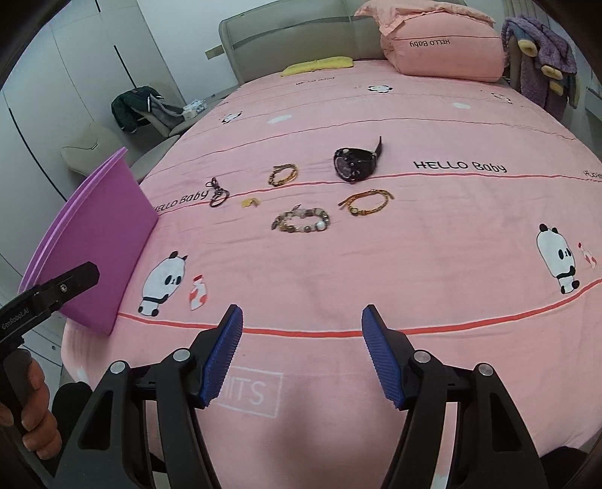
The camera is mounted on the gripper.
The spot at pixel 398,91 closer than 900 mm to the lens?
Yes.
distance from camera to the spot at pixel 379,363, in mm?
87 mm.
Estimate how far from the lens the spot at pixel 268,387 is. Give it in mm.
191 mm.
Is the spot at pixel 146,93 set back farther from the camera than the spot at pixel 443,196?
Yes.
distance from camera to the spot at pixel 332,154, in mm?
409 mm.
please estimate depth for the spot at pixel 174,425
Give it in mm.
42 mm.
